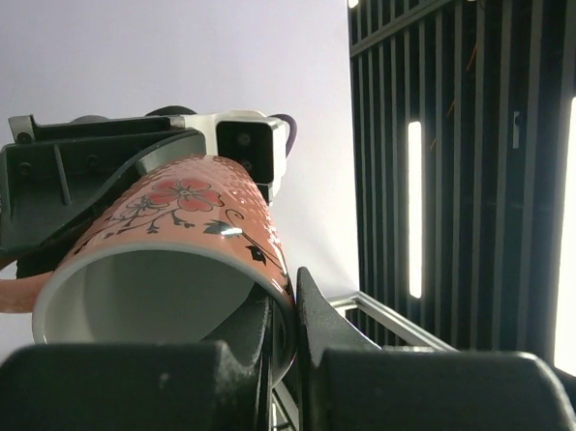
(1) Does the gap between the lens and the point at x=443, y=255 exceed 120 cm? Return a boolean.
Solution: True
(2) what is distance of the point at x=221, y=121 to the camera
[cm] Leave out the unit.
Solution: 25
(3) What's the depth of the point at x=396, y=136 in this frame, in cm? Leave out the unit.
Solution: 254
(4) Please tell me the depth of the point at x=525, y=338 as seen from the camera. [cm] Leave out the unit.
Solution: 181
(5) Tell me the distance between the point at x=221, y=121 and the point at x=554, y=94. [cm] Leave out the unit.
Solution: 184
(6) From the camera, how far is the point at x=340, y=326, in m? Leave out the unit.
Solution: 0.08
